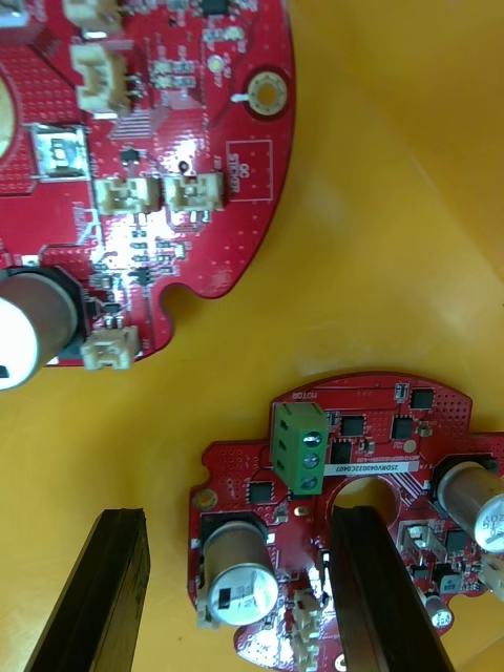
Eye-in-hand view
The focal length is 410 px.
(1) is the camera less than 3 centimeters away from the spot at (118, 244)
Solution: No
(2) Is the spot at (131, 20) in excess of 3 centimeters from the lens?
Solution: Yes
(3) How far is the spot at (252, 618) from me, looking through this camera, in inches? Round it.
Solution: 3 inches
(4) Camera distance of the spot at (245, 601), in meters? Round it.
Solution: 0.09 meters
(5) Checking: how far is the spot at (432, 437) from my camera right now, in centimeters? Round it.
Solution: 10 centimeters
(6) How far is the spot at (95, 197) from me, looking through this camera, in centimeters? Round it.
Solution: 7 centimeters
